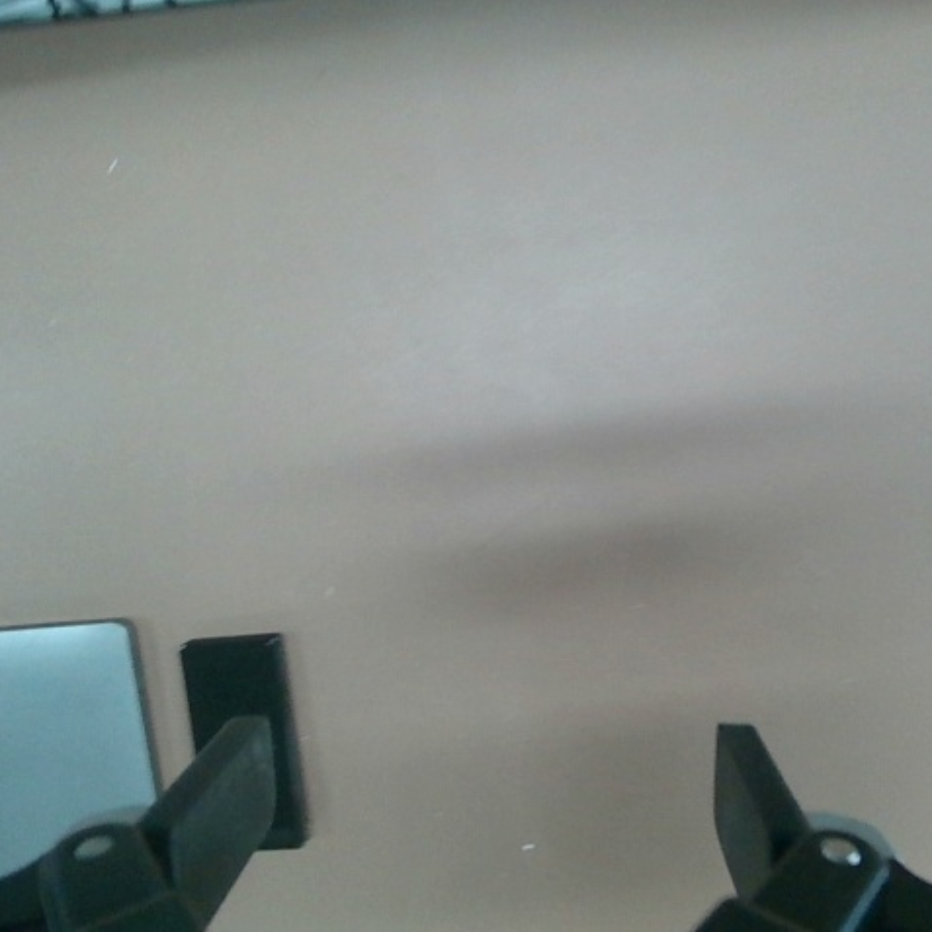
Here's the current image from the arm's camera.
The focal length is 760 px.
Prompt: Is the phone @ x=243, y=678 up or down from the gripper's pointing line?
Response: down

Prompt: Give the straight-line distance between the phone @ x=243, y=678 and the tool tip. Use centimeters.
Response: 42.4

